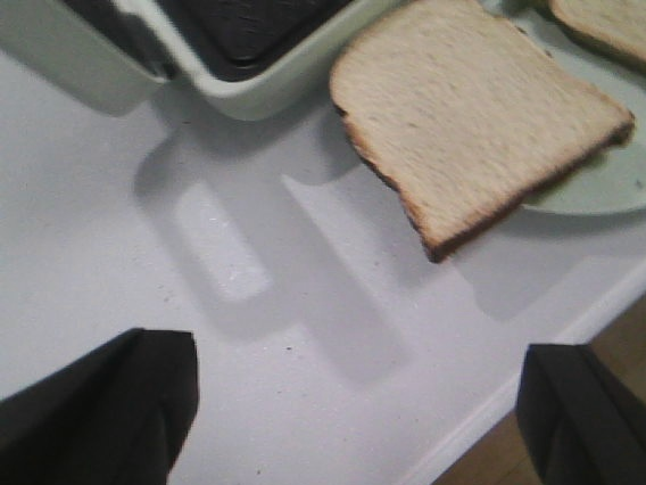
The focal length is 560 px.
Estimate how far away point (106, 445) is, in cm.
7.6
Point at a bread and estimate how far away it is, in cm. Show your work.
Position in the image: (466, 118)
Edges: (371, 165), (544, 52)
Apparent size = √((544 - 371)² + (165 - 52)²) = 207 px
True size ≈ 10.3 cm
Distance from the camera = focal length · true size / apparent size = 560 · 10.3 / 207 = 27.9 cm
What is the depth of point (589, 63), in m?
0.305
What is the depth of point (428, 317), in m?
0.276
